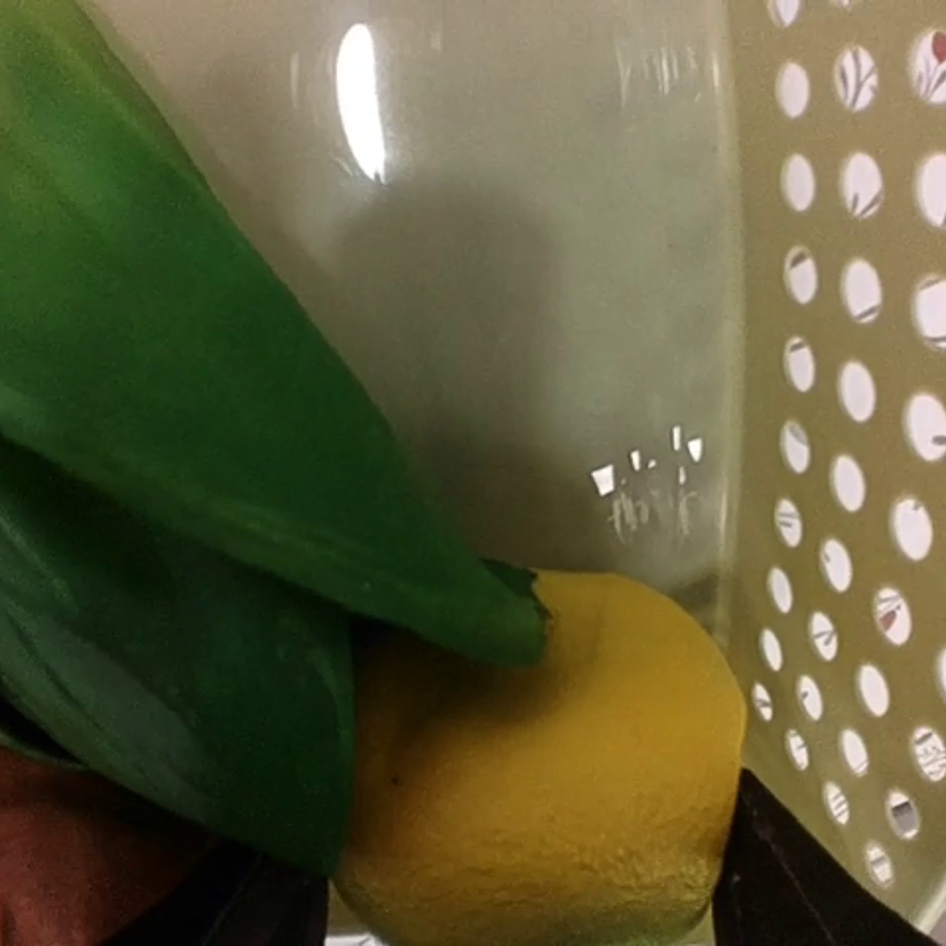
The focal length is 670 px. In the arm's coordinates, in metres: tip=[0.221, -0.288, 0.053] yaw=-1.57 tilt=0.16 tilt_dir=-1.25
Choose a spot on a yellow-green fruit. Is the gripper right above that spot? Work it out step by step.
Yellow-green fruit: at (542, 807)
Spot straight below the gripper: (519, 803)
Error right in the image ≈ 0.001 m
Error up in the image ≈ 0.018 m
Image right, in the arm's axes = (cos(yaw), sin(yaw)) = (cos(-1.57), sin(-1.57)) = (0.001, -1.000)
Image up, in the arm's axes = (-sin(yaw), cos(yaw)) = (1.000, 0.001)
Move = error right × image right + error up × image up = 0.001 × (0.001, -1.000) + 0.018 × (1.000, 0.001) = (0.018, -0.001) m
Target = tip + move = (0.221, -0.288) + (0.018, -0.001) = (0.239, -0.289) m
Distance to move = √(0.018² + (-0.001)²) = 0.018 m
Lined up (within 0.02 m)? 0.018 < 0.02, so yes
